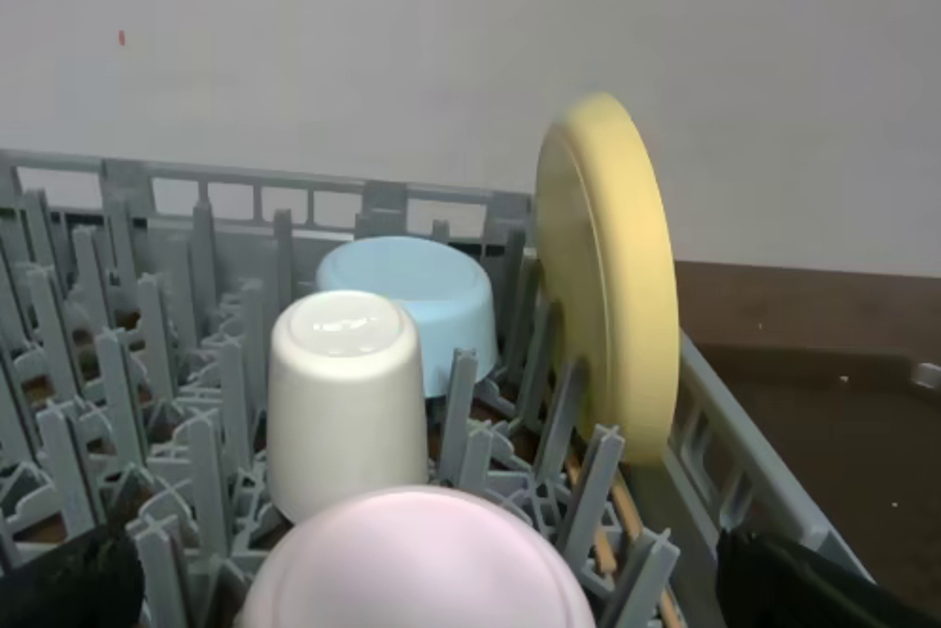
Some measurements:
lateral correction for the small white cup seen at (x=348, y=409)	Left
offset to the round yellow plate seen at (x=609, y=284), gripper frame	Right by 7.9 cm / down by 2.0 cm / forward by 17.4 cm
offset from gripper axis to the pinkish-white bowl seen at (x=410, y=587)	Left by 0.3 cm / down by 6.9 cm
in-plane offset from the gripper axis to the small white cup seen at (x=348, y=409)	Left by 2.9 cm / down by 5.9 cm
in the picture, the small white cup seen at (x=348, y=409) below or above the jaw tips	Above
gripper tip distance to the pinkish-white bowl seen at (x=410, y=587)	9.0 cm
